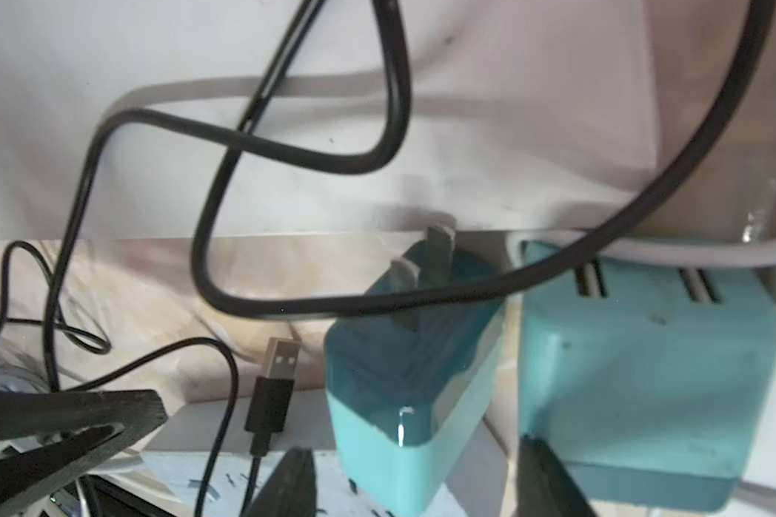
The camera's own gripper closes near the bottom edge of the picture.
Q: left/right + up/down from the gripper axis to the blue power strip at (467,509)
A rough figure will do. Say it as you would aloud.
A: One centimetre to the right / five centimetres down.
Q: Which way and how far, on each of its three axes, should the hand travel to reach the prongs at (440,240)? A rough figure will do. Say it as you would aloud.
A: Zero centimetres to the right / three centimetres up / three centimetres forward.
